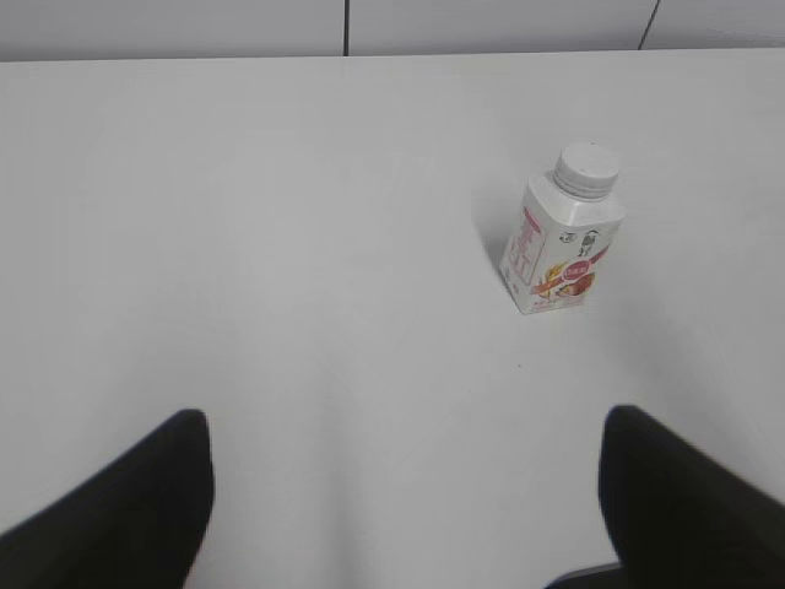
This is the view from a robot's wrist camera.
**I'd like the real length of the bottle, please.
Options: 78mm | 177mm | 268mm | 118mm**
118mm

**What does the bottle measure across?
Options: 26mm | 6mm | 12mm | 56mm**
56mm

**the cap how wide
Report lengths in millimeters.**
34mm

